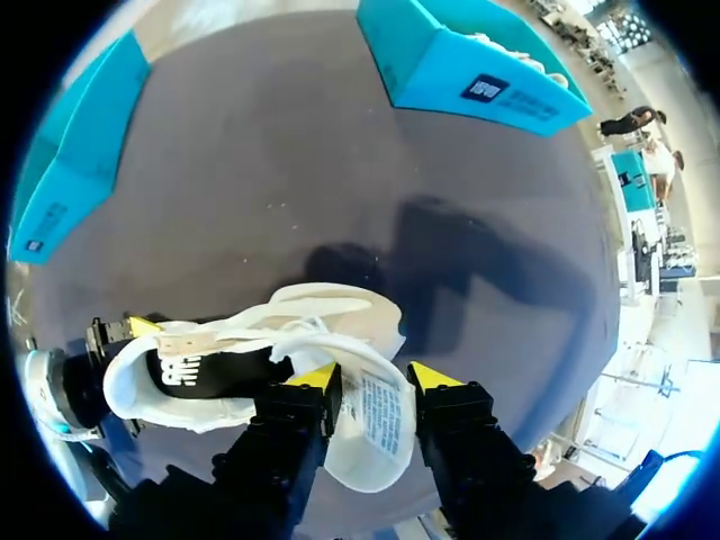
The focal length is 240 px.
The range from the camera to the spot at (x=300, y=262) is 0.225 metres.
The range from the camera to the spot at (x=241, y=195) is 0.209 metres.
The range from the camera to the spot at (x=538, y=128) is 0.307 metres.
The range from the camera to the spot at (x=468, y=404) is 0.080 metres.
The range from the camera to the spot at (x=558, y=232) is 0.328 metres.
